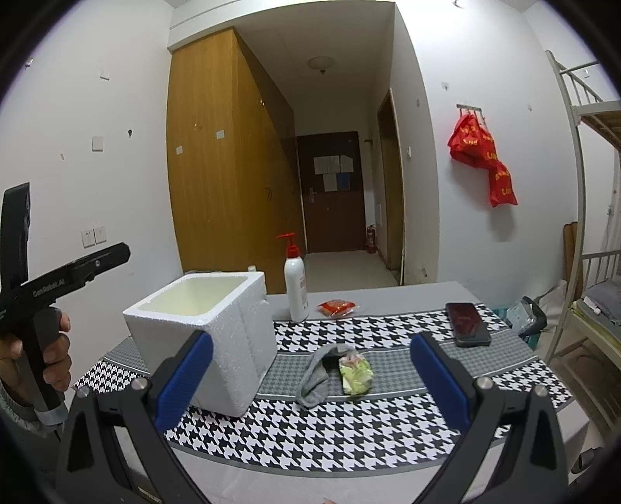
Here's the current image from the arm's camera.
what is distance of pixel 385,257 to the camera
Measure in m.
3.143m.
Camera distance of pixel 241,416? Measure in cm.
Close to 28.1cm.
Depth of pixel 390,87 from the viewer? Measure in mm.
It's about 1739mm away.
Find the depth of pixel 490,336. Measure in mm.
About 347mm.
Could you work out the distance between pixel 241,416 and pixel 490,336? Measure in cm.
Around 45.9cm.
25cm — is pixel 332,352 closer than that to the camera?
no
